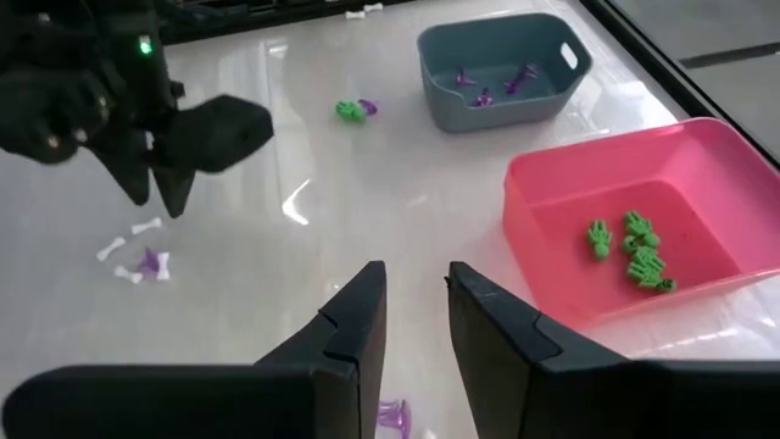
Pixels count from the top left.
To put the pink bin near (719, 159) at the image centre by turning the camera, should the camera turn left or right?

right

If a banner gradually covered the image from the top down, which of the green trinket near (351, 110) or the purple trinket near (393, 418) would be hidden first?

the green trinket

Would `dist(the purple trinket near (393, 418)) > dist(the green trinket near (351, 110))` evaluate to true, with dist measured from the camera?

no

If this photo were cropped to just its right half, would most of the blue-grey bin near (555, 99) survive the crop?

yes

